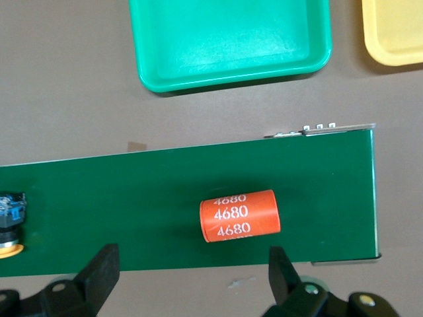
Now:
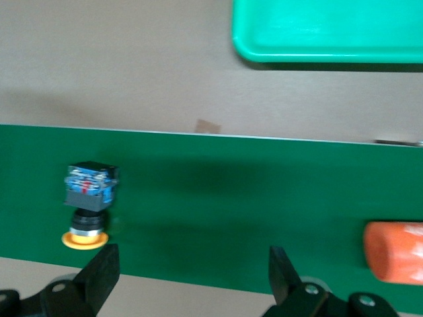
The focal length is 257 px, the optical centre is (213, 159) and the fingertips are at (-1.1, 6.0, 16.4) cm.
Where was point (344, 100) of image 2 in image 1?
[234, 110]
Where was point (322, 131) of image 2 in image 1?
[223, 135]
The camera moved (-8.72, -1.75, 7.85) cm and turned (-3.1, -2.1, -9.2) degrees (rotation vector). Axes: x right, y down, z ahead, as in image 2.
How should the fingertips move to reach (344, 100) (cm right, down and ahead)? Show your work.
Same point in image 1: (234, 110)
Lens distortion: small
With the camera's turn undone = (234, 110) rotated by (3.1, 2.1, 9.2) degrees = (253, 100)
Disparity in x = 253 − 344 = -91 px
Pixels from centre = 253 − 213 = 40 px
Depth = (focal length × move right − pixels from centre × move ahead) ÷ disparity = (257 × (-8.72) − 40 × 7.85) ÷ (-91) = (-2241.04 − 314) ÷ (-91) = -2555.04 ÷ (-91) = 28.1 cm
Right of the camera ≈ 14.6 cm
Down from the camera ≈ -6.5 cm
Offset = (right, down, depth) − fingertips = (14.6, -6.5, 28.1) − (-1.1, 6.0, 16.4) = (15.7, -12.5, 11.7) cm
Between the fingers? no
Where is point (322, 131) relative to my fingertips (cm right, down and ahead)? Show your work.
Same point in image 1: (223, 135)
Lens distortion: small
With the camera's turn undone = (223, 135) rotated by (3.1, 2.1, 9.2) degrees = (237, 124)
Disparity in x = 237 − 322 = -85 px
Pixels from centre = 237 − 213 = 24 px
Depth = (focal length × move right − pixels from centre × move ahead) ÷ disparity = (257 × (-8.72) − 24 × 7.85) ÷ (-85) = (-2241.04 − 188.4) ÷ (-85) = -2429.44 ÷ (-85) = 28.6 cm
Right of the camera ≈ 12.3 cm
Down from the camera ≈ -3.2 cm
Offset = (right, down, depth) − fingertips = (12.3, -3.2, 28.6) − (-1.1, 6.0, 16.4) = (13.4, -9.2, 12.2) cm
Between the fingers? no
